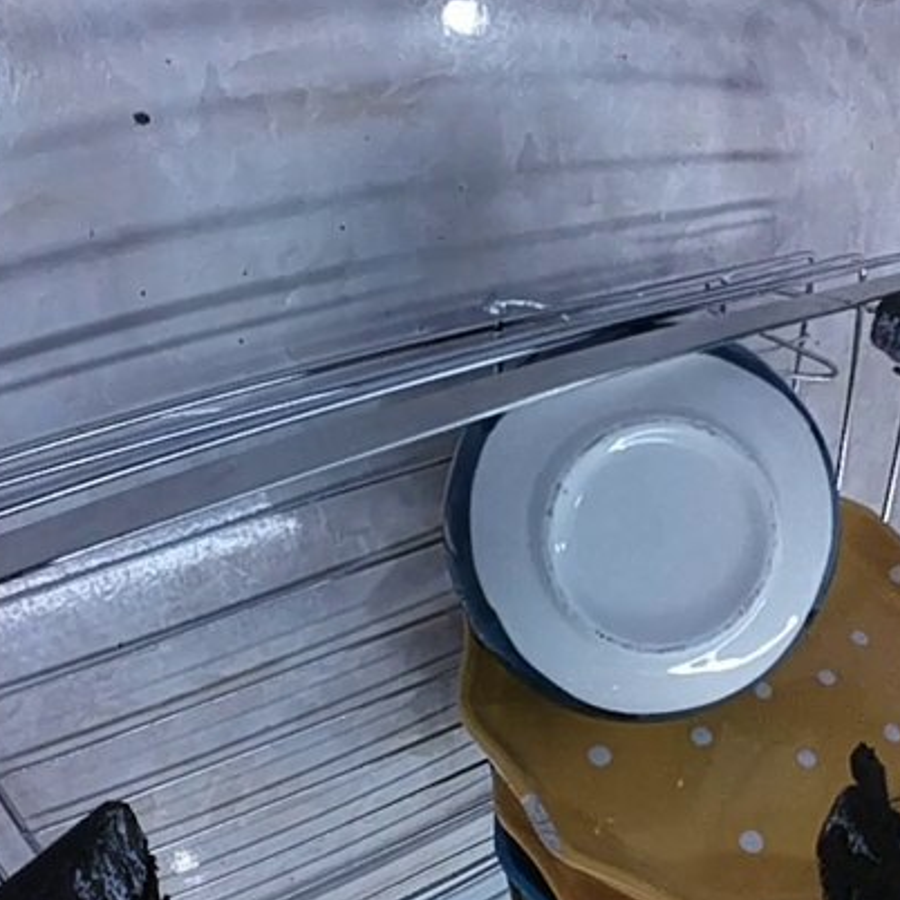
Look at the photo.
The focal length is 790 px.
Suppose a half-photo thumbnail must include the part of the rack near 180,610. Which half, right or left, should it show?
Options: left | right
left

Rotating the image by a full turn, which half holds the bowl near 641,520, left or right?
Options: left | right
right

